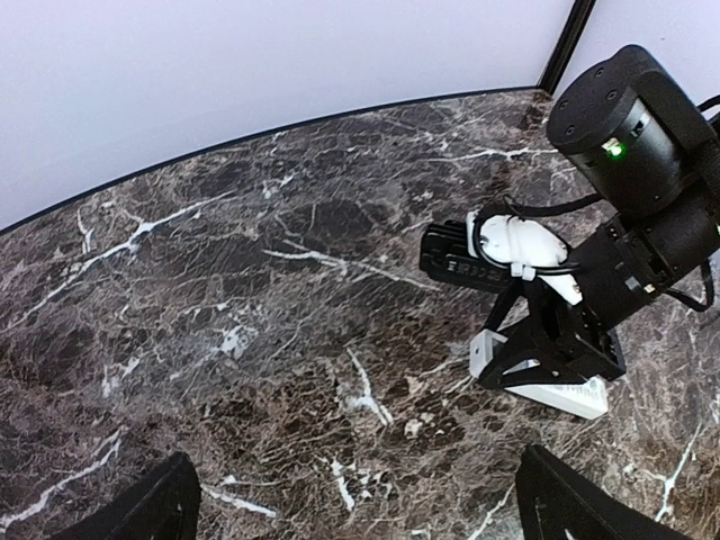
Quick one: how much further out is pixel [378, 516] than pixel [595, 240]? 1.7 inches.
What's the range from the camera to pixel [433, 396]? Depth: 11.7 inches.
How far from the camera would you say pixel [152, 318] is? Pixel [152, 318] sits about 12.0 inches away.
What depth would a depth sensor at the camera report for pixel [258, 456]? Roughly 10.1 inches from the viewpoint.
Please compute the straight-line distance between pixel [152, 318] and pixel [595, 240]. Approximately 13.4 inches.
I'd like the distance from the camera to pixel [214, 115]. Pixel [214, 115] sits about 16.8 inches away.
